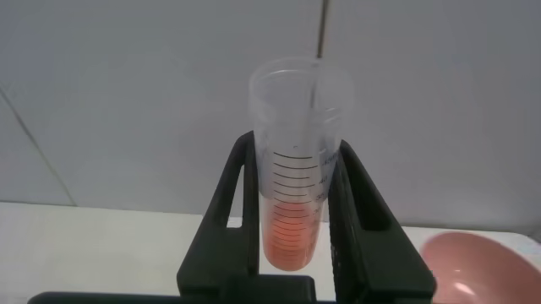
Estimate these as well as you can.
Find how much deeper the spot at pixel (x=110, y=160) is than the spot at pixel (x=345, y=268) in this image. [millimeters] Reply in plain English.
336 mm.
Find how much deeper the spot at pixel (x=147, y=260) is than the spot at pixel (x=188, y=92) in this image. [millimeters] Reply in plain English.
72 mm.
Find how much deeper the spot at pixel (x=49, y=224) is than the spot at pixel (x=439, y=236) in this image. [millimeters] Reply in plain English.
95 mm.
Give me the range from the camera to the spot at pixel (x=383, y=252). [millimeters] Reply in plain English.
The camera is 71 mm from the spot at pixel (x=383, y=252).
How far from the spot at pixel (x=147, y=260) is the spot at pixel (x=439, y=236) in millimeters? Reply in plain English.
Somewhere around 416 mm.
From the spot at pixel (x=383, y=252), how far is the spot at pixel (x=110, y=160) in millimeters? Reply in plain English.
Best guess: 438 mm.
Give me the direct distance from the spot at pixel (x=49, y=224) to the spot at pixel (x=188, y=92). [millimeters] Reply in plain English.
Just about 353 mm.
